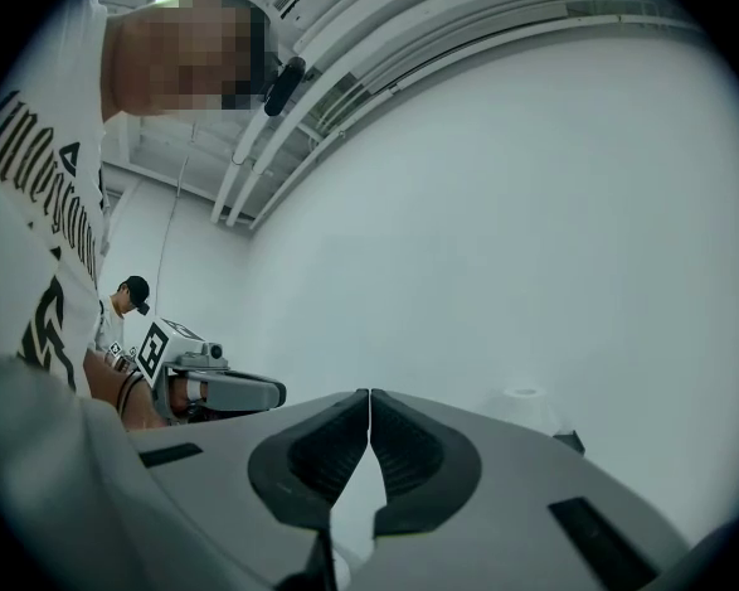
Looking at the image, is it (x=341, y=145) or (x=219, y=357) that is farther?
(x=341, y=145)

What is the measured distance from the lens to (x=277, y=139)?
0.97 meters

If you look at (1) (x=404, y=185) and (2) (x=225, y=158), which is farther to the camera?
(2) (x=225, y=158)

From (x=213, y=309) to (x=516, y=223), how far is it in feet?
7.44

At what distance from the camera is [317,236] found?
0.91 m

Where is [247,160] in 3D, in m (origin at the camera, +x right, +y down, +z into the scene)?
(-0.970, -1.072, 1.166)

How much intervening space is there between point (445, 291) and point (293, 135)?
1769mm

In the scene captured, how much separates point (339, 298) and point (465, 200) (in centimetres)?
51.1

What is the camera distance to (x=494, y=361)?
13.08 inches

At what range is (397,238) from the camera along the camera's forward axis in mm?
570

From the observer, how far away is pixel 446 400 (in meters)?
0.37

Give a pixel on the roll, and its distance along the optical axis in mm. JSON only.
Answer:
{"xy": [525, 407], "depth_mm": 268}

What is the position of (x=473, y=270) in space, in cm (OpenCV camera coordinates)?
(23.9, -5.8, 40.1)

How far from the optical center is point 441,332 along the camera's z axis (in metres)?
0.42

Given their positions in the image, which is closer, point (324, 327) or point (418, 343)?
point (418, 343)

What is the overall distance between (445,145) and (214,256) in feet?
7.39

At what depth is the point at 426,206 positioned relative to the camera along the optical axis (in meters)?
0.53

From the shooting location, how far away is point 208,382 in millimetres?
143
